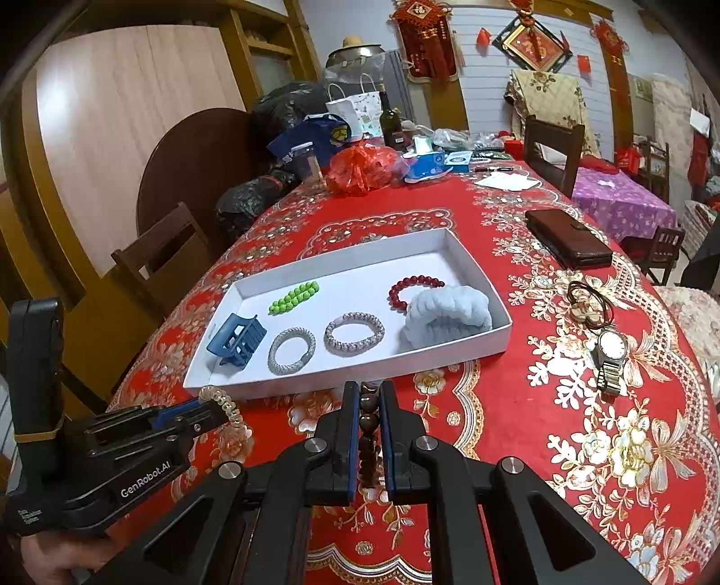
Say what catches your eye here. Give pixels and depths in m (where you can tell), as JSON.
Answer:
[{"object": "wristwatch", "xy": [609, 356]}, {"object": "charm", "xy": [589, 306], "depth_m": 0.229}, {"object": "bottle", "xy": [389, 119], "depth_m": 0.800}, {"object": "red plastic bag", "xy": [360, 169], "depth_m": 0.682}, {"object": "dark beads", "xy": [368, 421]}, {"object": "brown wallet", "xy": [569, 239], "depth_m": 0.303}]

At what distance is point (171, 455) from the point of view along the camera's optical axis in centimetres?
10.1

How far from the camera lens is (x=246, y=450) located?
0.718ft

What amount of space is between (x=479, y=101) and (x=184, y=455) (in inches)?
118.37

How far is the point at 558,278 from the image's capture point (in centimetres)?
27.9

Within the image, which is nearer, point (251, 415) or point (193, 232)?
point (251, 415)

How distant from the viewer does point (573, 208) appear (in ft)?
1.336

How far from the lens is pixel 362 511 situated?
0.531 feet

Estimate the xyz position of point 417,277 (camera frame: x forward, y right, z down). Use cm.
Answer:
(33.3, 6.7, -5.1)

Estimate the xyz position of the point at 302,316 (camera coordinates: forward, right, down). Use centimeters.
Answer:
(34.4, -7.5, -0.5)

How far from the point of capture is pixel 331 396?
247mm

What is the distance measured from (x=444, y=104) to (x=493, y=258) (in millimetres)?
2590

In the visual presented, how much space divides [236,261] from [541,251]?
0.595 m

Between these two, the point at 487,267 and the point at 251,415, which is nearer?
the point at 251,415

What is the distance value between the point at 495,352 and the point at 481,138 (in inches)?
42.93

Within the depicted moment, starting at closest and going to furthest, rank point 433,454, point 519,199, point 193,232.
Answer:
point 433,454
point 519,199
point 193,232

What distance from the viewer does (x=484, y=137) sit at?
35.10 inches

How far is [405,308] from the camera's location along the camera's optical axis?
11.83 inches
